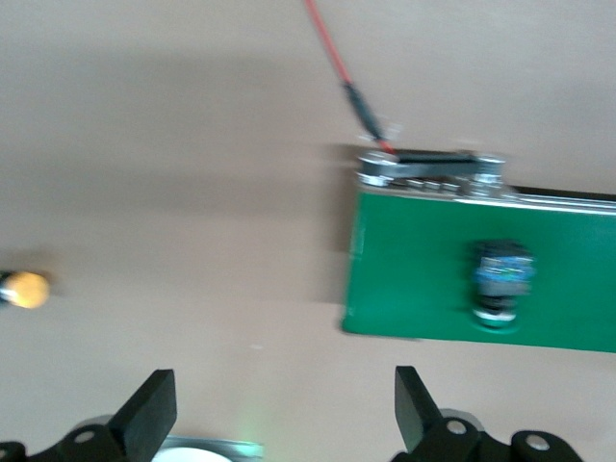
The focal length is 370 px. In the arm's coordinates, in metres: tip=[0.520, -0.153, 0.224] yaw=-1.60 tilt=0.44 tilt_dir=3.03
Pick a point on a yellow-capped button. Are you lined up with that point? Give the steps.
Yellow-capped button: at (24, 289)
Going straight down, the gripper lands at: (308, 179)
Gap right in the image ≈ -0.317 m
Gap up in the image ≈ -0.116 m
Image right, in the arm's axes = (cos(yaw), sin(yaw)) = (cos(-1.60), sin(-1.60)) = (-0.029, -1.000)
Image up, in the arm's axes = (-sin(yaw), cos(yaw)) = (1.000, -0.029)
Move = gap right × image right + gap up × image up = -0.317 × (-0.029, -1.000) + (-0.116) × (1.000, -0.029) = (-0.107, 0.320) m
Target = tip + move = (0.520, -0.153) + (-0.107, 0.320) = (0.413, 0.167) m
Length of the move = √((-0.107)² + 0.320²) = 0.337 m
Lined up (within 0.02 m)? 0.337 ≥ 0.02, so no
